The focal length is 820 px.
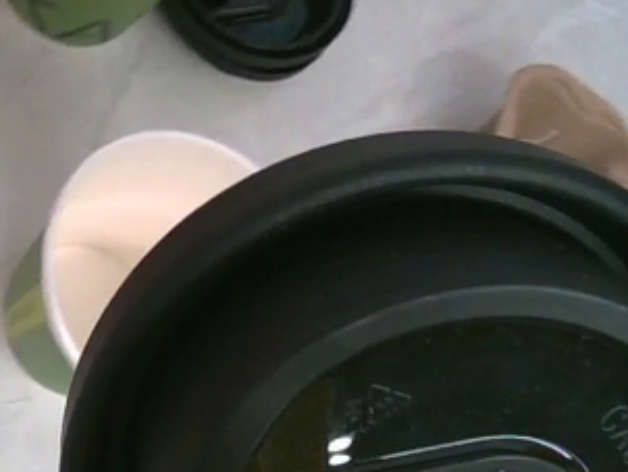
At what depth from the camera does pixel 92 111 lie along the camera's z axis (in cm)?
35.2

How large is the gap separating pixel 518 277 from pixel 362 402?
21 millimetres

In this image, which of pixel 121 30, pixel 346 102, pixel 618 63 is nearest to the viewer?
pixel 121 30

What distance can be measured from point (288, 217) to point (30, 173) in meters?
0.269

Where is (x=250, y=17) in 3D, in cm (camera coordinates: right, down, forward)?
(-3.0, -10.1, 38.2)

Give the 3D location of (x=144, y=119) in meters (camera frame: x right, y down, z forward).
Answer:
(-0.077, -0.053, 0.365)

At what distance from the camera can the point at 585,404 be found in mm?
97

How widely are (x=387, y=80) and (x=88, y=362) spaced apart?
381 mm

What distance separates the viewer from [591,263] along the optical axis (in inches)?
3.80

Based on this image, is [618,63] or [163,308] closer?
[163,308]

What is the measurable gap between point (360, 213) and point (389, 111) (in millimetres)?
365

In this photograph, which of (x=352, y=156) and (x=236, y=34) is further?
(x=236, y=34)

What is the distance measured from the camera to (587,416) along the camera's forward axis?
98 mm

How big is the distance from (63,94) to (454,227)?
29.0cm

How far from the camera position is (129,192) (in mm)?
281

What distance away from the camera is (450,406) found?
0.093 meters

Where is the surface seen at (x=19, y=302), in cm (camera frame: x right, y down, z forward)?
(-10.5, 2.4, 28.1)

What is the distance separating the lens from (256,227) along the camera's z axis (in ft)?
0.287

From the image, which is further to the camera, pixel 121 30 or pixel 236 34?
pixel 236 34

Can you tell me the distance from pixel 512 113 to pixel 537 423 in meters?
0.362

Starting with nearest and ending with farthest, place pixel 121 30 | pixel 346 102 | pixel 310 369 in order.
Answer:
pixel 310 369 → pixel 121 30 → pixel 346 102

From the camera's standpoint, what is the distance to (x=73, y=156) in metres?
0.342

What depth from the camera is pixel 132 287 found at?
0.297 feet
